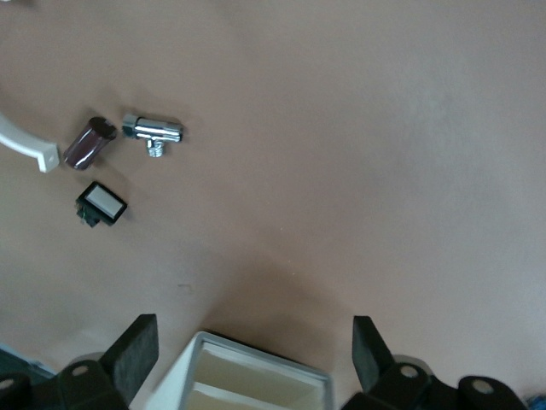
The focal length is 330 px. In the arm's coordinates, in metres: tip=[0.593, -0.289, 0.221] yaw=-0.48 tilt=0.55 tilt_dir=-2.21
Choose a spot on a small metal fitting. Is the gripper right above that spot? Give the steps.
Small metal fitting: at (158, 132)
Where the gripper would land: (284, 140)
Error right in the image ~ -0.127 m
Error up in the image ~ 0.014 m
Image right, in the arm's axes = (cos(yaw), sin(yaw)) = (cos(-0.48), sin(-0.48)) = (0.887, -0.462)
Image up, in the arm's axes = (-sin(yaw), cos(yaw)) = (0.462, 0.887)
Move = error right * image right + error up * image up = -0.127 * (0.887, -0.462) + 0.014 * (0.462, 0.887) = (-0.106, 0.071) m
New position = tip + move = (0.593, -0.289) + (-0.106, 0.071) = (0.487, -0.218) m
Length of the move = sqrt((-0.106)**2 + 0.071**2) = 0.128 m
Lined up (within 0.02 m)? 0.128 >= 0.02, so no
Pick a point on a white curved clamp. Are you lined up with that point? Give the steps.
White curved clamp: at (15, 138)
Where the gripper would land: (284, 140)
Error right in the image ~ -0.293 m
Error up in the image ~ 0.003 m
Image right, in the arm's axes = (cos(yaw), sin(yaw)) = (cos(-0.48), sin(-0.48)) = (0.887, -0.462)
Image up, in the arm's axes = (-sin(yaw), cos(yaw)) = (0.462, 0.887)
Move = error right * image right + error up * image up = -0.293 * (0.887, -0.462) + 0.003 * (0.462, 0.887) = (-0.259, 0.138) m
New position = tip + move = (0.593, -0.289) + (-0.259, 0.138) = (0.334, -0.151) m
Length of the move = sqrt((-0.259)**2 + 0.138**2) = 0.293 m
Lined up (within 0.02 m)? 0.293 >= 0.02, so no
